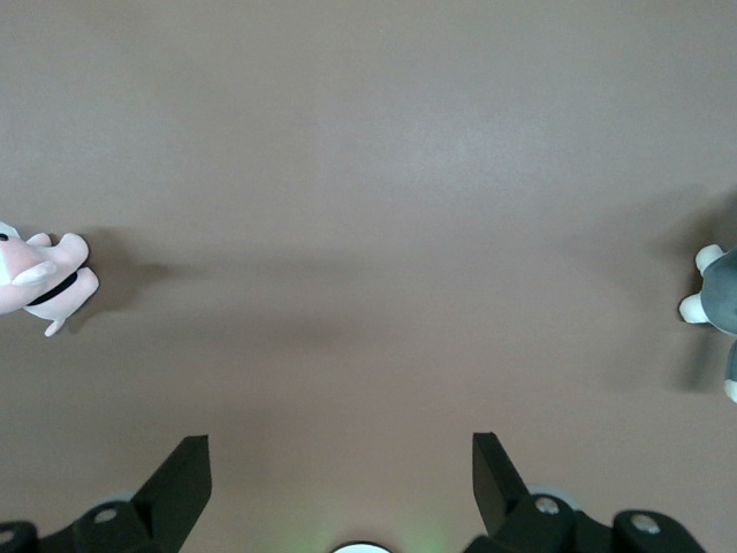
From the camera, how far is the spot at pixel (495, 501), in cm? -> 12.2 centimetres.
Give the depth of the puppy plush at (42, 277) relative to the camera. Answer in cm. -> 52.6 centimetres.
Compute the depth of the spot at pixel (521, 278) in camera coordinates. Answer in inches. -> 24.6 inches.
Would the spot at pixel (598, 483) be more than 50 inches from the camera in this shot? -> Nope.
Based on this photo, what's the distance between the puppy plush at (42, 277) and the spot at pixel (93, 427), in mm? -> 286 millimetres.
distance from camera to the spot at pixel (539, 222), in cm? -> 61.2 centimetres.
